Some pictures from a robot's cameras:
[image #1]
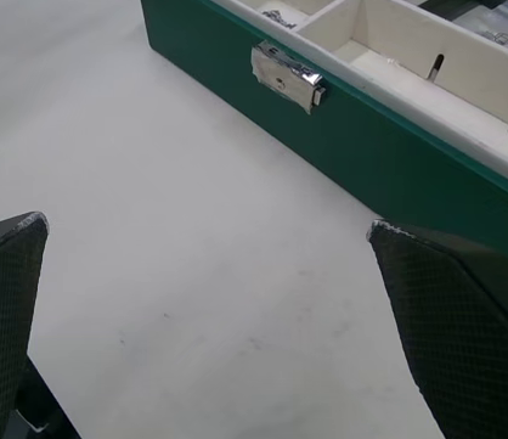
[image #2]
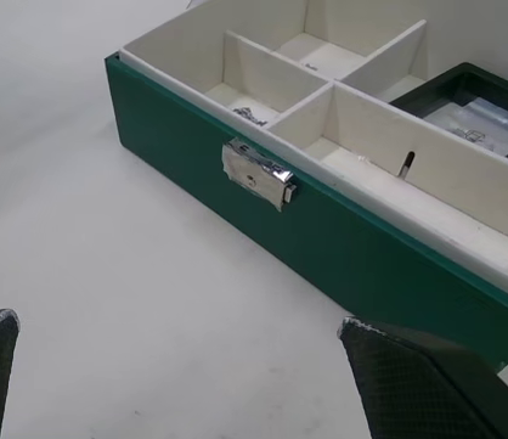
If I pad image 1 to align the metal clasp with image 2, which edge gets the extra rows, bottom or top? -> Top.
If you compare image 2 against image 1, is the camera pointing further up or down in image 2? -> Up.
